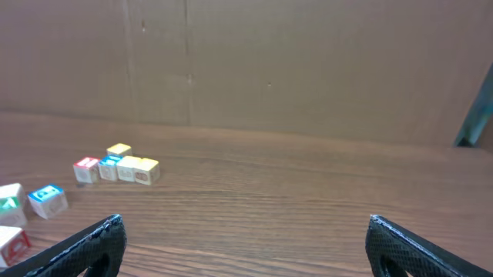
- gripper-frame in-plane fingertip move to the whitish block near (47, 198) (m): left: 0.262, down: 0.139
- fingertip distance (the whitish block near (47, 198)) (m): 0.352
